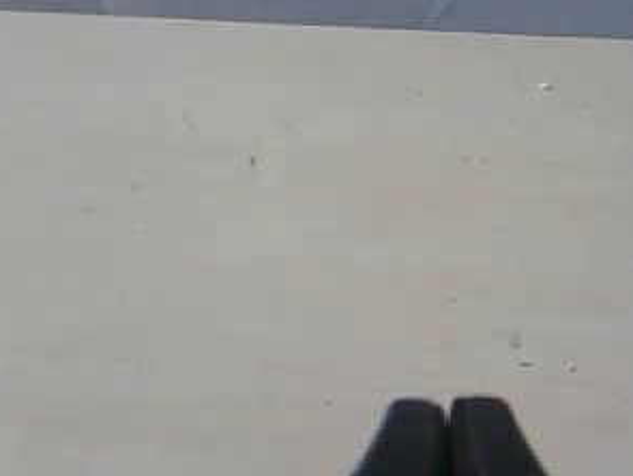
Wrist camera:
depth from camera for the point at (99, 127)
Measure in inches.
22.2 in.
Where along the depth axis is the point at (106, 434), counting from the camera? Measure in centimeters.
38.3 cm.
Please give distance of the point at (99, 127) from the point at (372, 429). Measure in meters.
0.260 m.
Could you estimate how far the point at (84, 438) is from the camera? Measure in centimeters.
38.2 cm.
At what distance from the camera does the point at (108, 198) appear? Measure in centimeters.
50.8 cm.
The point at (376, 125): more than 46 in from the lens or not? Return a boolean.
False
